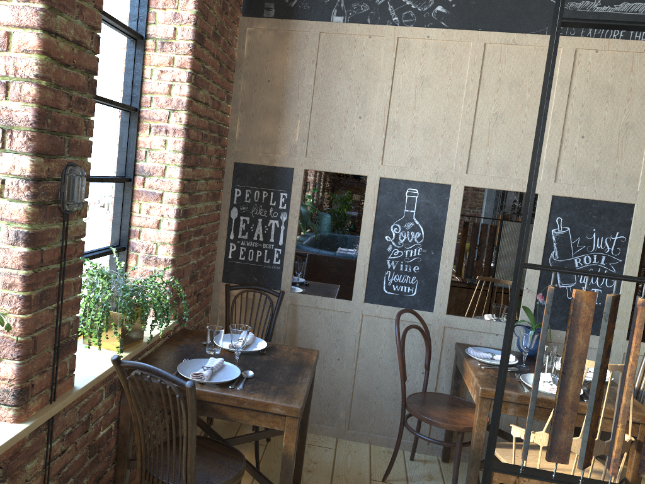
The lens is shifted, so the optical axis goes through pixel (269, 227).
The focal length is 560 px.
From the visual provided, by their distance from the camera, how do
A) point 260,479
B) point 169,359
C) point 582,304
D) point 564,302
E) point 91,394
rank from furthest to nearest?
1. point 564,302
2. point 169,359
3. point 260,479
4. point 91,394
5. point 582,304

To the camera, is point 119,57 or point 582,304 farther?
point 119,57

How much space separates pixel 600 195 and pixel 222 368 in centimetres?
231

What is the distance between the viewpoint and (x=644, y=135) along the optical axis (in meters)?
3.05

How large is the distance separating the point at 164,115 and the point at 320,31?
46.8 inches

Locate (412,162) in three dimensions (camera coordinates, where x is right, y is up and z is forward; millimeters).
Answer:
(840, 386, 3276)

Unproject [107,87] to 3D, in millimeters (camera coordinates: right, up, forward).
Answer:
(-719, 620, 2454)

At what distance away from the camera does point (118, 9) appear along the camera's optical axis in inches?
97.1

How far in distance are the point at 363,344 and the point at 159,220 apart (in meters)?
1.51

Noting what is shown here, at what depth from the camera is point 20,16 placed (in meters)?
1.48

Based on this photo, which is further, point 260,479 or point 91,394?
point 260,479

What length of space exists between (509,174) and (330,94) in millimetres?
1134

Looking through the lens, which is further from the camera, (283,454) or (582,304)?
(283,454)

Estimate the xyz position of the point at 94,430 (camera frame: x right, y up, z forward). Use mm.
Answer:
(-654, -761, 2082)

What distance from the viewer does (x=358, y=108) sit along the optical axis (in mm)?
3305

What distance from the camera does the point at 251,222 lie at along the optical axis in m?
3.47

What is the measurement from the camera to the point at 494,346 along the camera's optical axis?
328 cm

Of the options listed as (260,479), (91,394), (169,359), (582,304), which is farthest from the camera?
(169,359)

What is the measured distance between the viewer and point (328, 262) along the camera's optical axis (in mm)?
3410

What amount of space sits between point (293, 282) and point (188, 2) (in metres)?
1.72

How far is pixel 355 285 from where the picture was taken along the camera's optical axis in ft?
11.1

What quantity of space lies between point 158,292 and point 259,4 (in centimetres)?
192

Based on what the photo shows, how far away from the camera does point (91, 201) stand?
2.44 m
